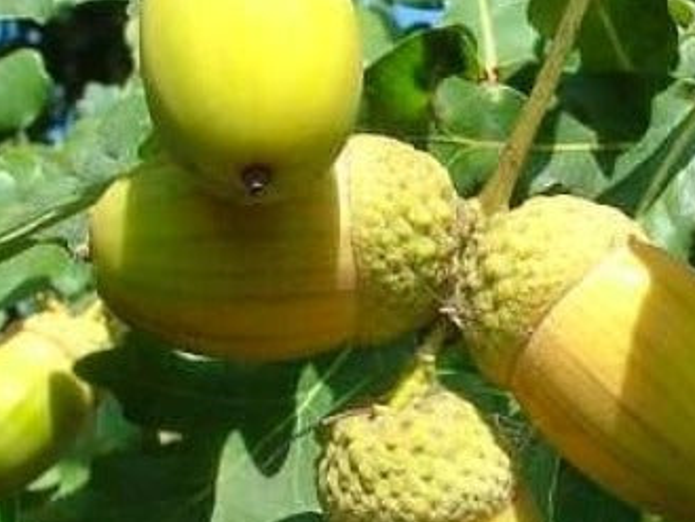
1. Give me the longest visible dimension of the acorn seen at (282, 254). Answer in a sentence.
The object referred to as the acorn seen at (282, 254) is roughly 3.1 centimetres long.
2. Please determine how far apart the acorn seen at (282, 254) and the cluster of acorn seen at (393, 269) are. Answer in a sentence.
The Euclidean distance from the acorn seen at (282, 254) to the cluster of acorn seen at (393, 269) measures 1.1 centimetres.
